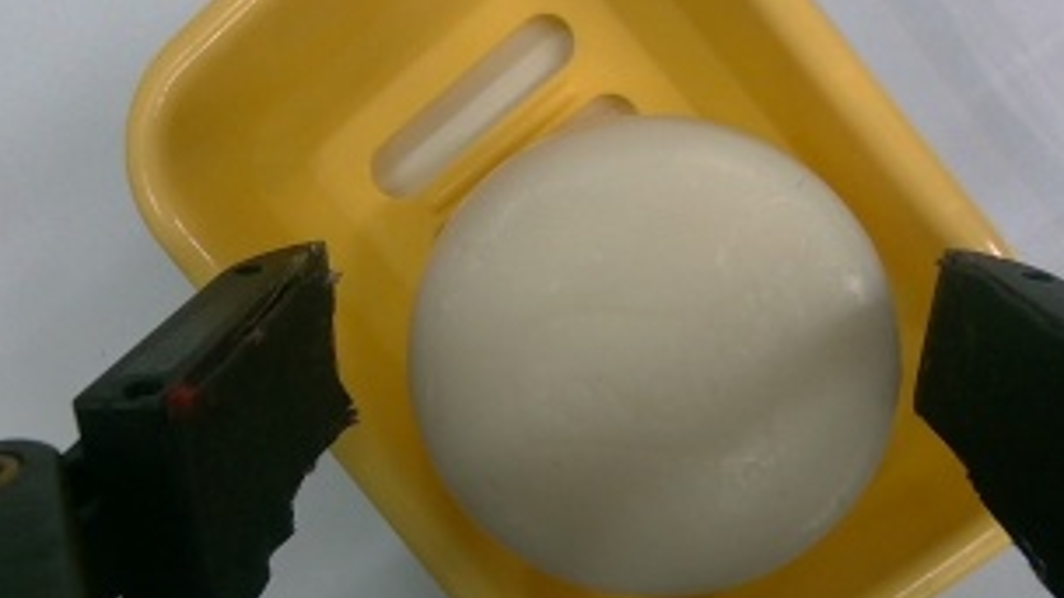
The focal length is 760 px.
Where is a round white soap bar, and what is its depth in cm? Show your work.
Position in the image: (656, 351)
Endpoints: (411, 356), (897, 356)
Size in pixels = 897 - 411 = 486 px
Actual size ≈ 6.1 cm
Depth = focal length * actual size / size in pixels = 760 * 6.1 / 486 = 9.5 cm
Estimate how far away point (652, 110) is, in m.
0.128
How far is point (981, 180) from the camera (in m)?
0.133
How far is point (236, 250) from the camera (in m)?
0.115
